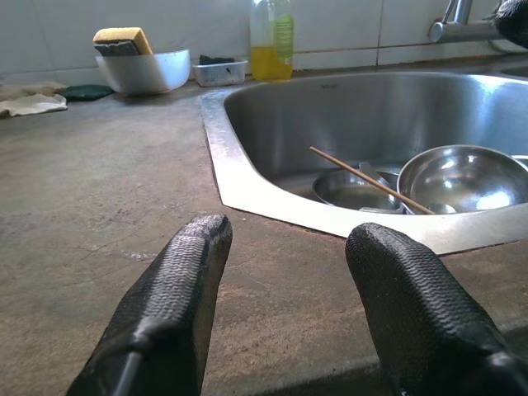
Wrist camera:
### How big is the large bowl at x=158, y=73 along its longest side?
approx. 12.0 cm

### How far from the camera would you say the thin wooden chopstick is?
approx. 60.4 cm

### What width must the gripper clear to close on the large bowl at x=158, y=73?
approx. 5.3 cm

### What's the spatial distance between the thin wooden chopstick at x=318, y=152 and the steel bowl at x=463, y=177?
approx. 24.2 cm

